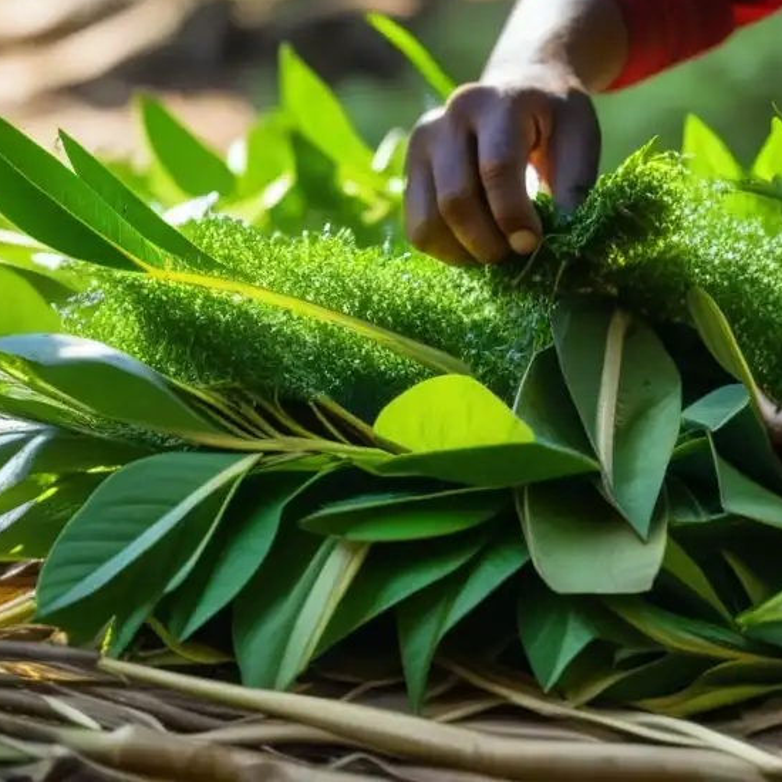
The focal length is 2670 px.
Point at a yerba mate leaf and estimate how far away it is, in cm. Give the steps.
Location: (620, 401)
Edge pixels: (595, 304), (650, 532)
Size in pixels = sqrt((650 - 595)^2 + (532 - 304)^2) = 235 px
Actual size: about 10.6 cm
Distance = focal length * actual size / size in pixels = 2670 * 10.6 / 235 = 120.4 cm
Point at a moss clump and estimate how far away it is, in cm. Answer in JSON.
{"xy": [509, 304], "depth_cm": 127.4}
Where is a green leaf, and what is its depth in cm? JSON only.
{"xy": [98, 381], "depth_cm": 115.1}
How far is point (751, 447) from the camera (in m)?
1.20
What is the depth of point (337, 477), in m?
1.20
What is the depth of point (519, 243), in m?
1.25
